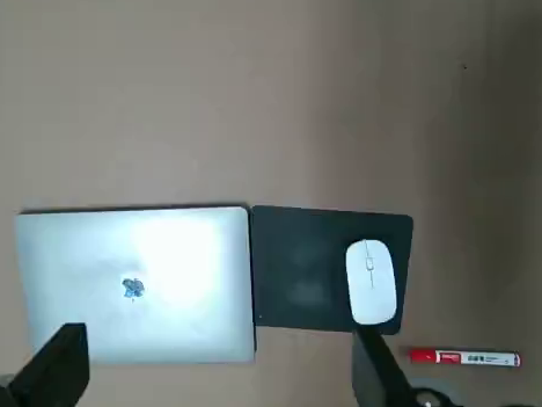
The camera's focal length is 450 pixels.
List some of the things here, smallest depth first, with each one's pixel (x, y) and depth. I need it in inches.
- white computer mouse: [370, 268], 21.9 in
- silver laptop: [175, 284], 23.0 in
- black mouse pad: [300, 280], 23.1 in
- red marker: [417, 355], 23.3 in

